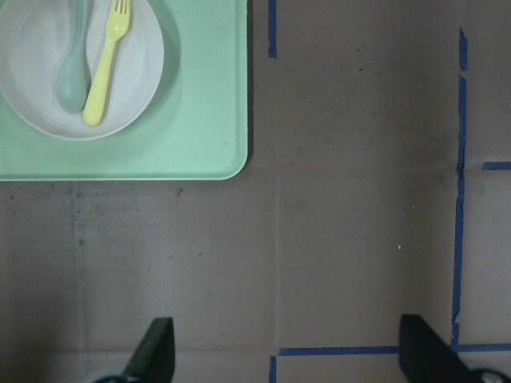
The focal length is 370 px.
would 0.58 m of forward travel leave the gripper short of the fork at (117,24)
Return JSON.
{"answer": false}
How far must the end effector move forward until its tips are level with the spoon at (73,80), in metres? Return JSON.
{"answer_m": 0.298}
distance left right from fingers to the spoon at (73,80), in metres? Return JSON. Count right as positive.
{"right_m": -0.230}
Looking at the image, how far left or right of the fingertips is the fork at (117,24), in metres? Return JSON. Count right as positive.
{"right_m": -0.176}
